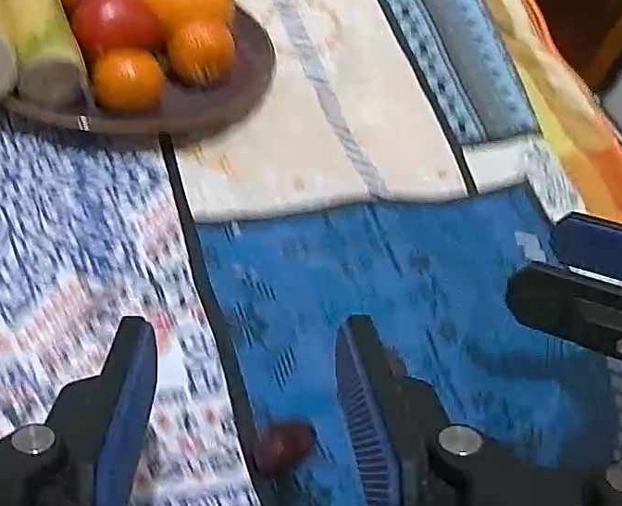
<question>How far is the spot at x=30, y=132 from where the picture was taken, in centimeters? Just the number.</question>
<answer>24.8</answer>
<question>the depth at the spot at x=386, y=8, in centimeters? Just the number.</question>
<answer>36.8</answer>
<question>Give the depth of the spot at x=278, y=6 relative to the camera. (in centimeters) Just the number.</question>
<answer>36.7</answer>
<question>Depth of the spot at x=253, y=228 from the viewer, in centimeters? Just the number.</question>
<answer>26.3</answer>
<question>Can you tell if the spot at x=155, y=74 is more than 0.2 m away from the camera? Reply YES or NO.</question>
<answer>YES</answer>
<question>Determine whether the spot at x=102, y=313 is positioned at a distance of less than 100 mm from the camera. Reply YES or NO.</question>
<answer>NO</answer>
